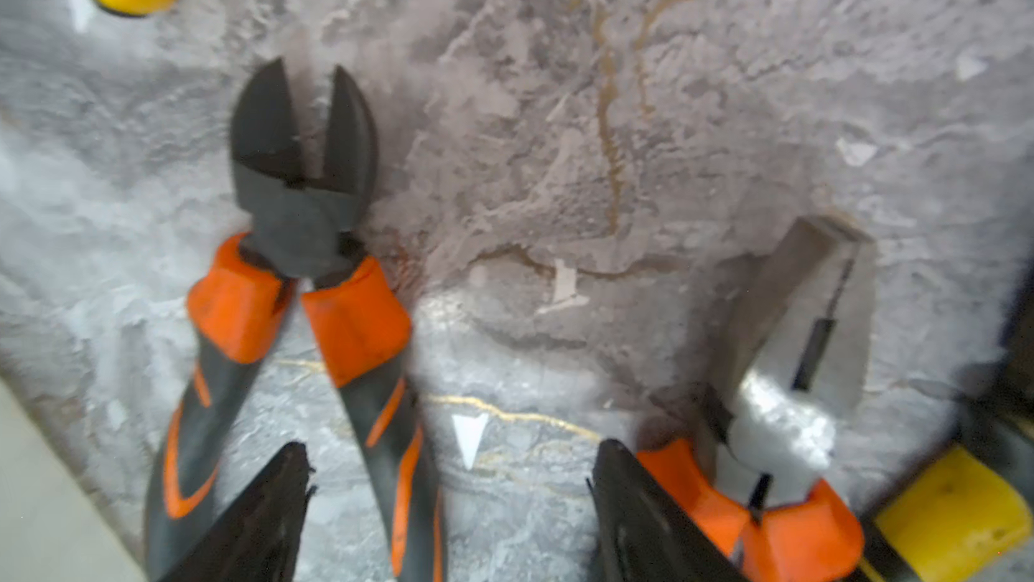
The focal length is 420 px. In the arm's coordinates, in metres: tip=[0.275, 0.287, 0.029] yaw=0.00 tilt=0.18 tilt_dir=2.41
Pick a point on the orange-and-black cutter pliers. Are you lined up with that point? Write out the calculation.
Orange-and-black cutter pliers: pixel (307, 213)
Where the gripper would land: (468, 409)
Offset right in the picture ≈ -0.031 m
Offset up in the picture ≈ 0.054 m
Picture right, in the arm's axes = (cos(yaw), sin(yaw)) = (cos(0.00), sin(0.00)) = (1.000, 0.000)
Picture up, in the arm's axes = (-sin(yaw), cos(yaw)) = (0.000, 1.000)
Move = offset right * picture right + offset up * picture up = -0.031 * (1.000, 0.000) + 0.054 * (0.000, 1.000) = (-0.031, 0.054) m
New position = tip + move = (0.275, 0.287) + (-0.031, 0.054) = (0.244, 0.341) m
Distance to move = sqrt((-0.031)^2 + 0.054^2) = 0.062 m
Lined up (within 0.02 m)? 0.062 >= 0.02, so no
